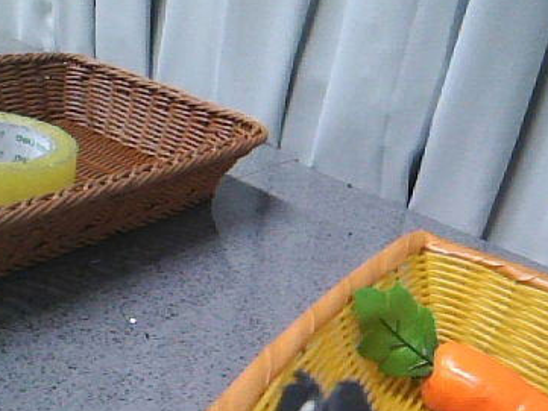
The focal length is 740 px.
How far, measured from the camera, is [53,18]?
913mm

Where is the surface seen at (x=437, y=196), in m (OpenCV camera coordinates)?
(0.154, -0.009, 0.689)

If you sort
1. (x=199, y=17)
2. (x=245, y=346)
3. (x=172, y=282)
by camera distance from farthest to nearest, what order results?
(x=199, y=17) → (x=172, y=282) → (x=245, y=346)

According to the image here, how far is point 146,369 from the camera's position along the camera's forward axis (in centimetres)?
40.5

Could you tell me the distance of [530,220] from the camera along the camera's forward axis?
2.177 feet

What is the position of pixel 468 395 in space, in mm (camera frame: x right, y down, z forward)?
(101, 99, 380)

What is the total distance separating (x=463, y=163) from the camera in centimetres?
66.6

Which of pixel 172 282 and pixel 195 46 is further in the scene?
pixel 195 46

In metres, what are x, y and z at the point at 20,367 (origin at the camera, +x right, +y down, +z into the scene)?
(-0.128, 0.083, 0.387)

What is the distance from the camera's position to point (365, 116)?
698mm

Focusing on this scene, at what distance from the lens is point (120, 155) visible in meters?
0.647

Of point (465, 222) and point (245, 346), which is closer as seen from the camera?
point (245, 346)

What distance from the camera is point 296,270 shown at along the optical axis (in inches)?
21.48

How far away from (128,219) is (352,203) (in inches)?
9.47

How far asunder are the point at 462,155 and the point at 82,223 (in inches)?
13.81

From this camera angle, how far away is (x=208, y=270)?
51.9cm

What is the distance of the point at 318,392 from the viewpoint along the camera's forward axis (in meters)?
0.109

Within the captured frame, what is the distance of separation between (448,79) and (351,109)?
0.099m

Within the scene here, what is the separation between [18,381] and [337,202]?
0.368 m

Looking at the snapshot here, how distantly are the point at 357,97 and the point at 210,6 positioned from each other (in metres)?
0.196

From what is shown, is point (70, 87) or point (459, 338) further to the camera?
point (70, 87)

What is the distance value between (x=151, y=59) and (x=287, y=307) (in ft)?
1.487

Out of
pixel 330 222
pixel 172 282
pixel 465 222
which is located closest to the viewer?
pixel 172 282
